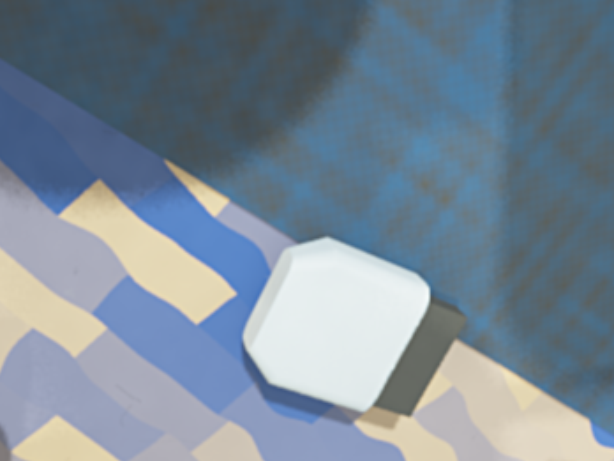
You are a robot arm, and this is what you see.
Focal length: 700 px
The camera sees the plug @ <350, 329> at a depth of 118 millimetres.
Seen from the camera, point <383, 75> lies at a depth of 117 millimetres.
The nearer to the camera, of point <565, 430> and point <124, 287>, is point <124, 287>.
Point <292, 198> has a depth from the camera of 120 millimetres.
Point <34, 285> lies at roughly 117 millimetres from the camera.
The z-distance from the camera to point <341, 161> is 120 millimetres.
